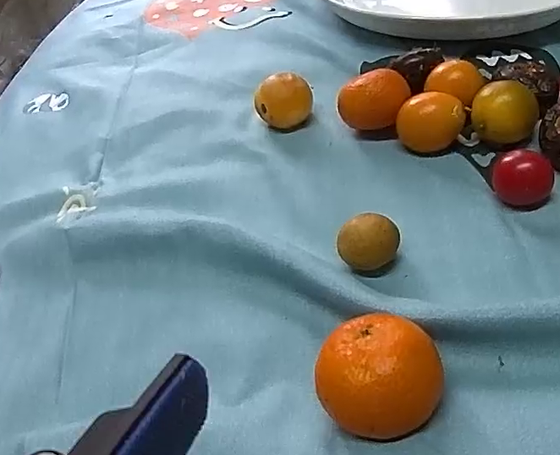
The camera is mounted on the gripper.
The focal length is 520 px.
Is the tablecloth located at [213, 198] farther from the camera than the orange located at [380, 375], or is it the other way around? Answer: The tablecloth.
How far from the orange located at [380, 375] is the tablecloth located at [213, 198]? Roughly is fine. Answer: 17 centimeters.
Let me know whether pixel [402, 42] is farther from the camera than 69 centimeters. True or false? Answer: False.
